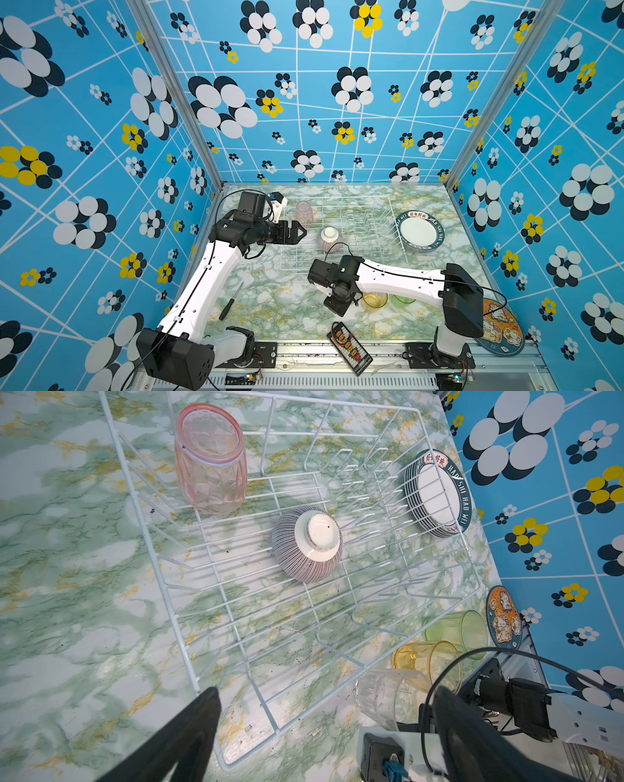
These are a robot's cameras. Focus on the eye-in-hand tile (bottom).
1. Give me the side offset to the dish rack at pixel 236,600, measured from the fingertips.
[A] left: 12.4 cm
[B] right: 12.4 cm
[A] left: 12.4 cm
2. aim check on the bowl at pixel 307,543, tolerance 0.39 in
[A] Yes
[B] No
[B] No
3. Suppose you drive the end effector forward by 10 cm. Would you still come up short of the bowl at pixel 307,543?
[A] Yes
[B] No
[A] Yes
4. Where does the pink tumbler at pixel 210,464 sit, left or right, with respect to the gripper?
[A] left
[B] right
[A] left
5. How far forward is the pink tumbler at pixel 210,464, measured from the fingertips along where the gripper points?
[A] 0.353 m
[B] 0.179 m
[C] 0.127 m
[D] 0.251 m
[B] 0.179 m
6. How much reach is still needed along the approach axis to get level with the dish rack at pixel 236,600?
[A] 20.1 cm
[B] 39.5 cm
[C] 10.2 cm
[A] 20.1 cm
